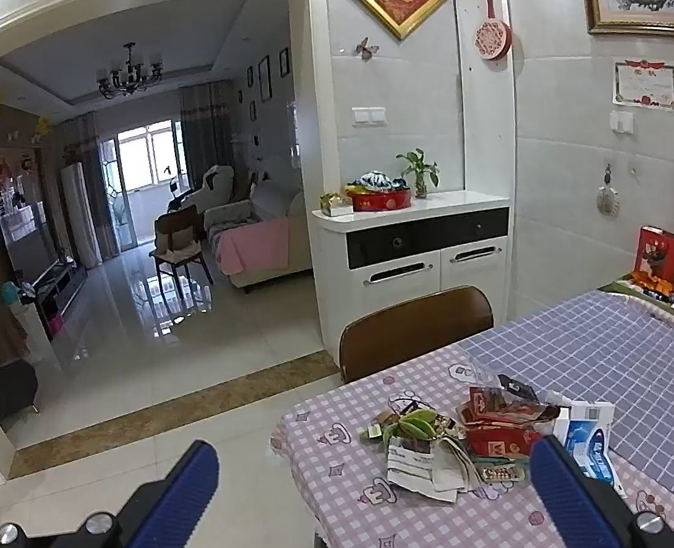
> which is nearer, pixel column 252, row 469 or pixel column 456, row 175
pixel column 252, row 469
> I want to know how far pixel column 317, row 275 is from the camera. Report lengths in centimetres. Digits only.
196
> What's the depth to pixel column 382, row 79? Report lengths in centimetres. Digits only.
162
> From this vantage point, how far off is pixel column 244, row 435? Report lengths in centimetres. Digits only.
159
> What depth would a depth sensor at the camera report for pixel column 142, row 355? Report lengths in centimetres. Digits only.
240
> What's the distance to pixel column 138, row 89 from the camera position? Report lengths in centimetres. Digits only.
341
